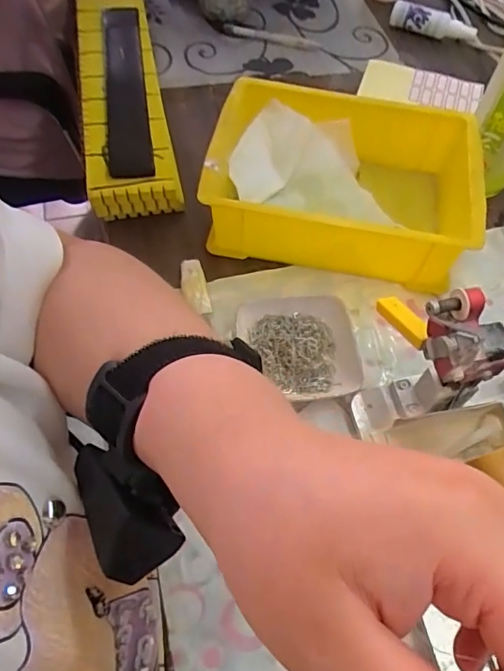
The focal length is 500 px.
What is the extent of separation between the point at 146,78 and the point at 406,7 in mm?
383

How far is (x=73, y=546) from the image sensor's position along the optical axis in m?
0.244

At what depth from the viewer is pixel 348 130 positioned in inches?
20.91

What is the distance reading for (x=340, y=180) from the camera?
0.524 meters

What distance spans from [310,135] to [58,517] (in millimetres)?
448

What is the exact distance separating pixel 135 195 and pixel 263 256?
0.135m

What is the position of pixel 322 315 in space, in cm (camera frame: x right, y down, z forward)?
(6.3, -1.8, 44.7)

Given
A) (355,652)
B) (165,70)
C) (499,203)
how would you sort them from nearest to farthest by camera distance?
(355,652), (499,203), (165,70)

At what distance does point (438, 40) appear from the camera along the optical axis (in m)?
0.715

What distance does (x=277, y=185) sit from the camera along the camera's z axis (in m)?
0.530

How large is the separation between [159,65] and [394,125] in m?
0.329

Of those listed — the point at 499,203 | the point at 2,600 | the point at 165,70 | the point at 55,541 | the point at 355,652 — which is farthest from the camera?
the point at 165,70

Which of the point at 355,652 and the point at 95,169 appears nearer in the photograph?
the point at 355,652

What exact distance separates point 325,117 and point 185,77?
0.225m

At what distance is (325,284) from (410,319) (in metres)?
0.131

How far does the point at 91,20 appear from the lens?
60.4cm

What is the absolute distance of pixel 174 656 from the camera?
318mm

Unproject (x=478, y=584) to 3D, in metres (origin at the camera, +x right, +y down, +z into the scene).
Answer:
(0.049, 0.054, 0.106)

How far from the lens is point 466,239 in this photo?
0.415 m

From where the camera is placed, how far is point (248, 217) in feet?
1.425

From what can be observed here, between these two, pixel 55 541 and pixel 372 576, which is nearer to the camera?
pixel 372 576

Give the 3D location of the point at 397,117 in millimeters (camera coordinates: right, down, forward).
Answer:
(149, -223, 518)
